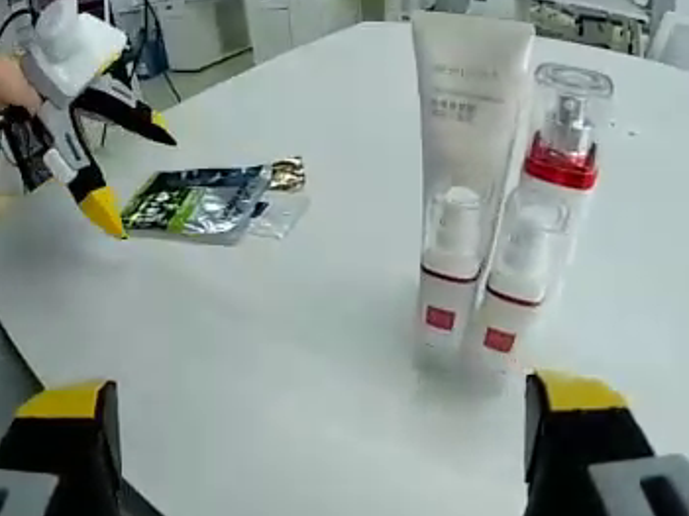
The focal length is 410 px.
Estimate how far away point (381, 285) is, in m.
0.289
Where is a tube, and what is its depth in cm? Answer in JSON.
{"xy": [472, 59], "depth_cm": 17.5}
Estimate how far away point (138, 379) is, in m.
0.236
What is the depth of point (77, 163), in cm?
29.7
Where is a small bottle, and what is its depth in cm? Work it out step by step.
Location: (454, 246)
Edges: (420, 264), (479, 274)
Size in pixels = sqrt((479 - 420)**2 + (274 - 264)**2) = 60 px
Actual size ~ 2.7 cm
Distance from the camera = focal length * actual size / size in pixels = 410 * 2.7 / 60 = 18.4 cm
